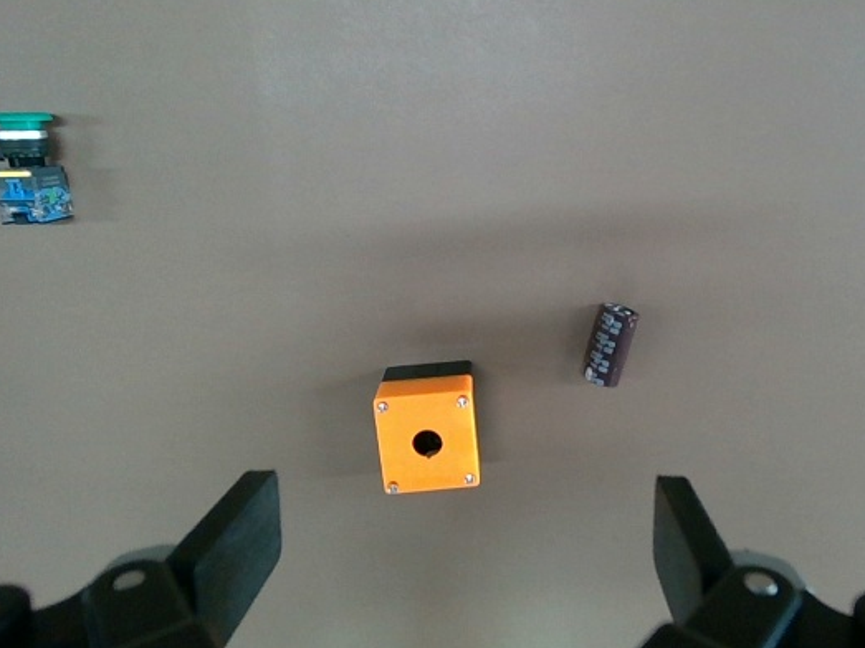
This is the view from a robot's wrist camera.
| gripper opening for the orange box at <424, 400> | 2.8 in |
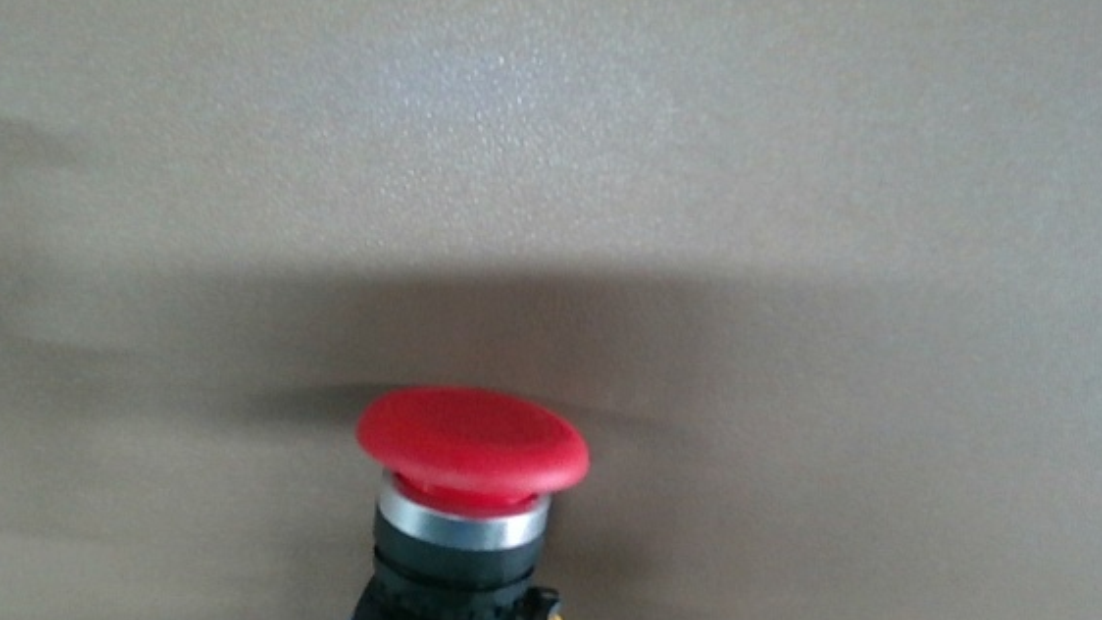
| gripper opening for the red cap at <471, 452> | 1.4 in |
